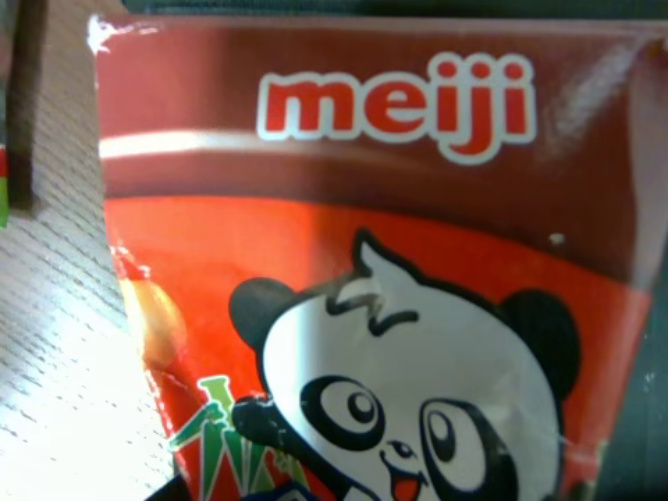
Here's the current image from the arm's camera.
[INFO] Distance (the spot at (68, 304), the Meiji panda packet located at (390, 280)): 14 centimetres
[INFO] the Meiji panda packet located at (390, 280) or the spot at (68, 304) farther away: The spot at (68, 304)
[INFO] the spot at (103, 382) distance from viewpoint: 16 centimetres
